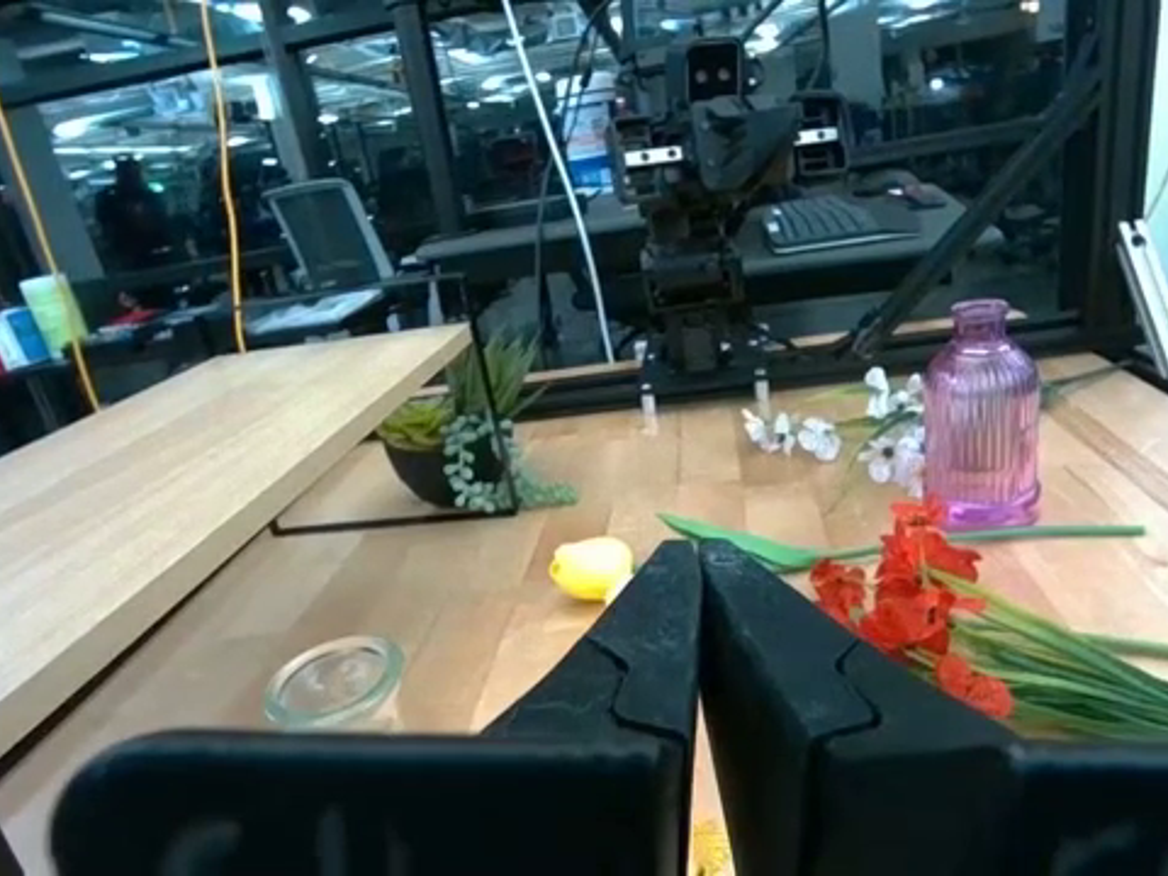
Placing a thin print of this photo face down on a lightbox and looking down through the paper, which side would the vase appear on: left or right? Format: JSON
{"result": "left"}
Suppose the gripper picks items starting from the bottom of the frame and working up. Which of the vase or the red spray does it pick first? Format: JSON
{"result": "the red spray"}
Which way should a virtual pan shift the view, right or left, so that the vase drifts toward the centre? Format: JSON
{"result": "right"}
